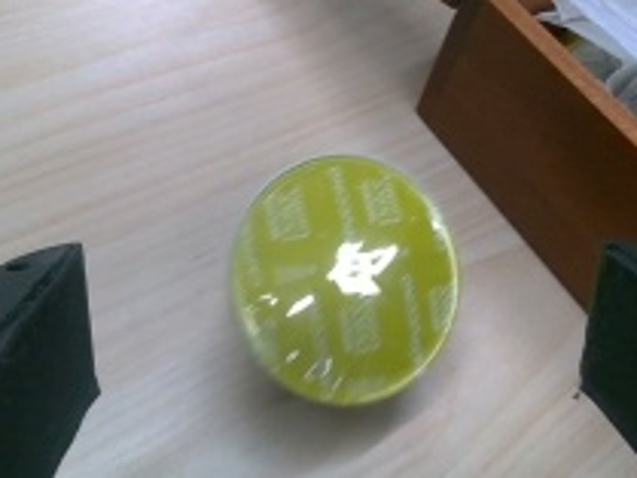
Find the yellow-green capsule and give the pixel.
(345, 278)

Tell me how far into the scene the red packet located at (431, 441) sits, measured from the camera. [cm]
I don't see any red packet in this image.

